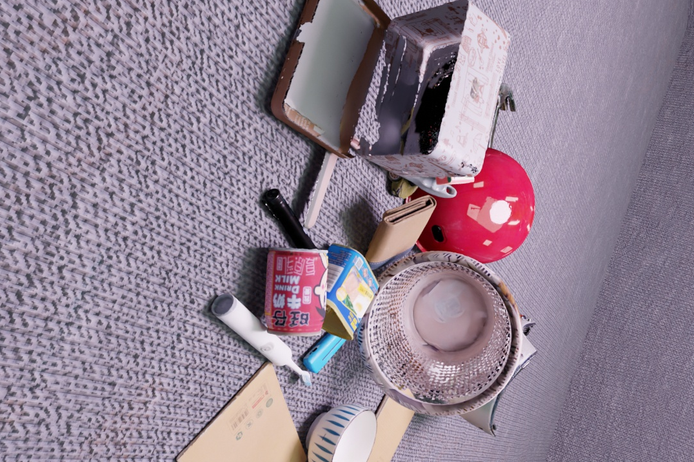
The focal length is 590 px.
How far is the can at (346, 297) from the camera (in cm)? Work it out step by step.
Edge pixels: (353, 248), (347, 340)
Physical span parallel to the image plane ≈ 11.7 cm
Span in pixels = √((353 − 347)² + (340 − 248)²) = 92 px
Depth = focal length × physical span ÷ span in pixels = 590 × 11.7 ÷ 92 = 75.0 cm
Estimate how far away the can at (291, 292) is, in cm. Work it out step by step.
Edge pixels: (296, 248), (296, 336)
Physical span parallel to the image plane ≈ 9.6 cm
Span in pixels = 336 − 248 = 88 px
Depth = focal length × physical span ÷ span in pixels = 590 × 9.6 ÷ 88 = 64.4 cm
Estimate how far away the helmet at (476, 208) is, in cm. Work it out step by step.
Edge pixels: (425, 250), (518, 163)
Physical span parallel to the image plane ≈ 20.7 cm
Span in pixels = √((518 − 425)² + (250 − 163)²) = 127 px
Depth = focal length × physical span ÷ span in pixels = 590 × 20.7 ÷ 127 = 96.2 cm
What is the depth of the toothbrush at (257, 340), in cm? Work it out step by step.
Edge pixels: (213, 300), (311, 380)
Physical span parallel to the image plane ≈ 14.7 cm
Span in pixels = √((311 − 213)² + (380 − 300)²) = 127 px
Depth = focal length × physical span ÷ span in pixels = 590 × 14.7 ÷ 127 = 68.3 cm
